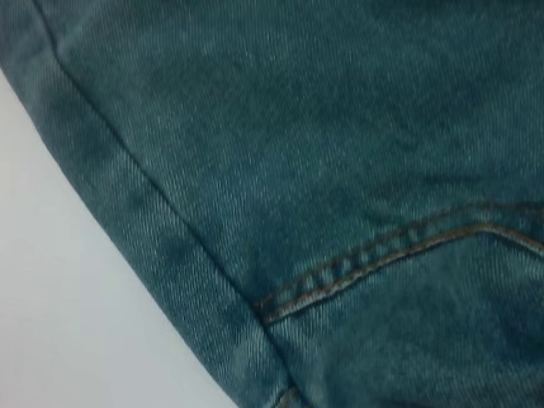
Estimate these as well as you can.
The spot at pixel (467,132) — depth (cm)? About 21.5 centimetres
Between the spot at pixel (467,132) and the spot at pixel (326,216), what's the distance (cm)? About 4.7 centimetres
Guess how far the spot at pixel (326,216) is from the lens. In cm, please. About 22.0 centimetres
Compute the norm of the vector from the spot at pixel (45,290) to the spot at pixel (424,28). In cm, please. About 14.2 centimetres
